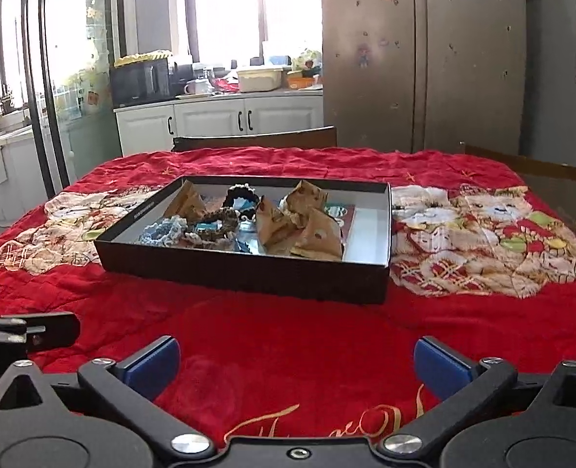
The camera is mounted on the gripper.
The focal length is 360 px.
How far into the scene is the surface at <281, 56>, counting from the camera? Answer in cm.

Somewhere near 209.0 cm.

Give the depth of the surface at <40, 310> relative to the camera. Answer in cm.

Roughly 32.1 cm from the viewpoint.

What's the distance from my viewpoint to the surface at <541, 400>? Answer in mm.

58 mm from the camera.

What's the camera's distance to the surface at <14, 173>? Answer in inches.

Roughly 87.6 in.

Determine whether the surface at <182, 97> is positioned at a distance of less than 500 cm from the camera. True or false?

True.

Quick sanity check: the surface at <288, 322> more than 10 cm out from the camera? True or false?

True.

